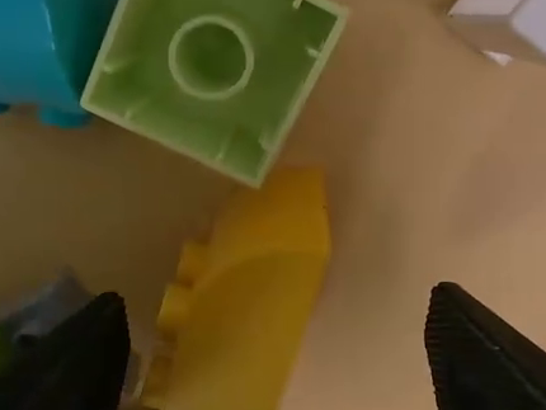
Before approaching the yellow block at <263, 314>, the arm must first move 0.2 cm left and 1.1 cm up.
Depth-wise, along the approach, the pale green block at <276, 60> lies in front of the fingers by 1.1 cm.
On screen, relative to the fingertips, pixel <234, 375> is lower.
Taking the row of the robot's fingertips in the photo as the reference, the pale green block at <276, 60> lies above it.
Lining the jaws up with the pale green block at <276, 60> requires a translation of 0.0 cm left and 4.7 cm up.
